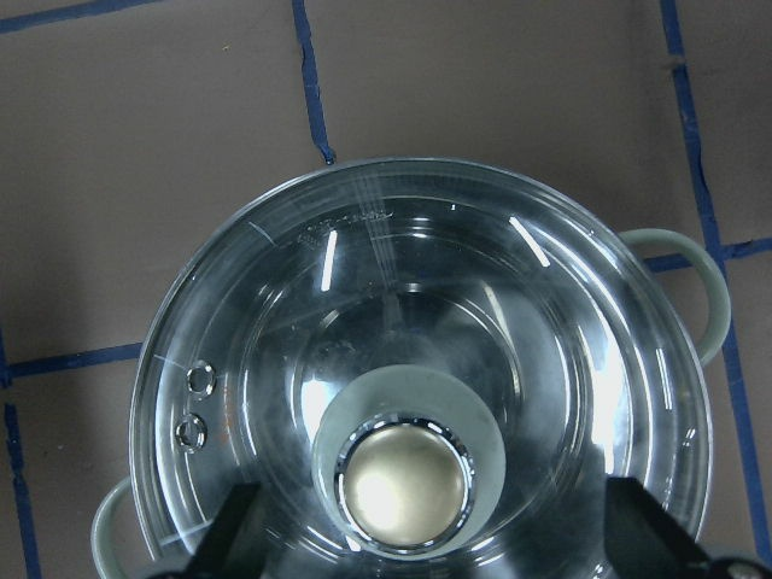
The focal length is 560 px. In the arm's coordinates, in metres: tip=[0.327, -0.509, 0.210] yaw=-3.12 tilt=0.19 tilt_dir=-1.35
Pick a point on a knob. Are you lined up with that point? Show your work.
Knob: at (403, 484)
Going straight down, the gripper lands at: (428, 480)
Gap right in the picture ~ -0.008 m
Gap up in the picture ~ -0.001 m
Picture right, in the arm's axes = (cos(yaw), sin(yaw)) = (cos(-3.12), sin(-3.12)) = (-1.000, -0.022)
Picture up, in the arm's axes = (-sin(yaw), cos(yaw)) = (0.022, -1.000)
Move = gap right * picture right + gap up * picture up = -0.008 * (-1.000, -0.022) + (-0.001) * (0.022, -1.000) = (0.008, 0.001) m
Target = tip + move = (0.327, -0.509) + (0.008, 0.001) = (0.335, -0.508) m
Distance to move = sqrt(0.008**2 + 0.001**2) = 0.008 m
Lined up (within 0.02 m)? 0.008 < 0.02, so yes
